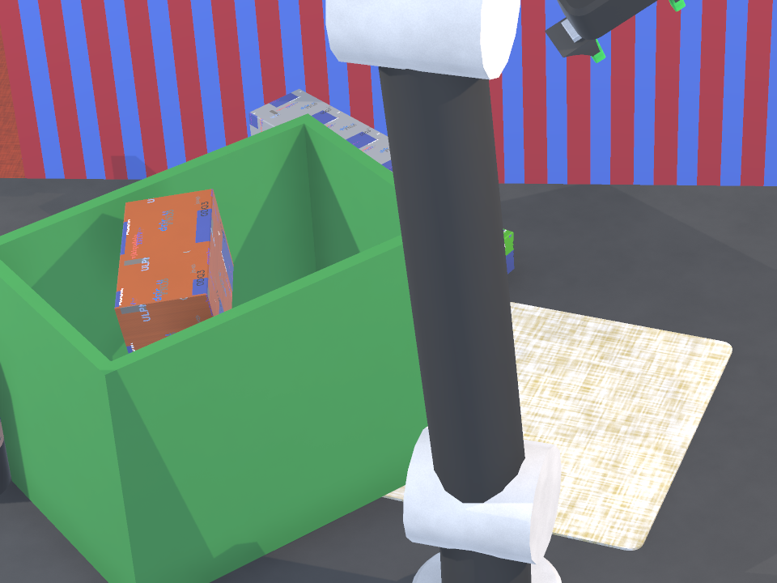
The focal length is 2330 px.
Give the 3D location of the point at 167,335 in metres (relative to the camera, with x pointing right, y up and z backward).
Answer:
(-0.158, -0.031, -1.660)

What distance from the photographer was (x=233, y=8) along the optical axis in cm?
235.0

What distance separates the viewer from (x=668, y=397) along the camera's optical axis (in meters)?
1.883

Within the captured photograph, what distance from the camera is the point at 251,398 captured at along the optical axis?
1.667 metres

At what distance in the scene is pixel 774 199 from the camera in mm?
2119

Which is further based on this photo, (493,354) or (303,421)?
(303,421)

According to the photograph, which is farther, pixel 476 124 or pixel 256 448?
pixel 256 448

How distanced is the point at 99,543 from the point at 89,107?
81.7 centimetres

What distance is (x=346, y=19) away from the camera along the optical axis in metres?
1.289

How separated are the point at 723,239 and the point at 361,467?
0.474m

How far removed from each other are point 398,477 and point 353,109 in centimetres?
69.1

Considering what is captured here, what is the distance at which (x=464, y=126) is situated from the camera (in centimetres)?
134.3

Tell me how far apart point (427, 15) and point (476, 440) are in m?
0.355

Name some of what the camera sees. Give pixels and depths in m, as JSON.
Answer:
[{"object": "box", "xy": [171, 266], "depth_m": 1.670}]

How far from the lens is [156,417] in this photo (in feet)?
5.316

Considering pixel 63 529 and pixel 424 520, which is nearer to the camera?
pixel 424 520

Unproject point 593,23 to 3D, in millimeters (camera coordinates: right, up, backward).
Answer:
(159, 208, -1811)

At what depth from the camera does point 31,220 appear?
7.063ft
